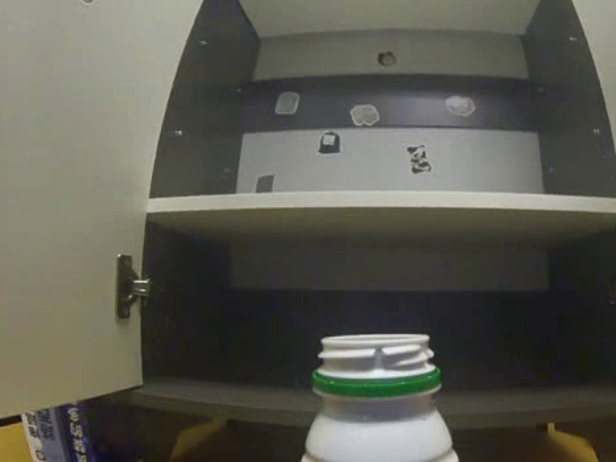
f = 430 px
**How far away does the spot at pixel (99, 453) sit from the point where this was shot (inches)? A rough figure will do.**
About 15 in

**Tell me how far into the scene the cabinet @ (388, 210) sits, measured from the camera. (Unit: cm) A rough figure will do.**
About 36 cm

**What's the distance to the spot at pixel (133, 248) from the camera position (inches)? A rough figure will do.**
About 15 in

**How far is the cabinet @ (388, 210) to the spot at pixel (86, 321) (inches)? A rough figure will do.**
About 11 in

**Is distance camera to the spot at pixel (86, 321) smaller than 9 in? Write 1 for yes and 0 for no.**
0

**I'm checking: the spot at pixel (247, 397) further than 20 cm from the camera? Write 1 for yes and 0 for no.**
1

